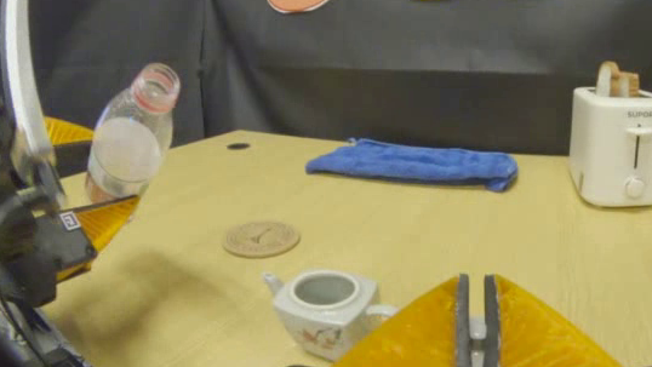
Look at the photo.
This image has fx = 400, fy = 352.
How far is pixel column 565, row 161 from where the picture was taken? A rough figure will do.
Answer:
The camera sees pixel column 565, row 161 at a depth of 61 centimeters.
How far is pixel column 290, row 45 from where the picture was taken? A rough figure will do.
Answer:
The camera sees pixel column 290, row 45 at a depth of 94 centimeters.
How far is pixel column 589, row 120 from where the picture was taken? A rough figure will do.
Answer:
The camera sees pixel column 589, row 120 at a depth of 40 centimeters.
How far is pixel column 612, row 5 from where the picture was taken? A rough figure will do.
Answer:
The camera sees pixel column 612, row 5 at a depth of 44 centimeters.
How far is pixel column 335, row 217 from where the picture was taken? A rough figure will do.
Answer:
The camera sees pixel column 335, row 217 at a depth of 51 centimeters.
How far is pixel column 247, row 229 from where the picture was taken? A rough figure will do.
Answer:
The camera sees pixel column 247, row 229 at a depth of 48 centimeters.
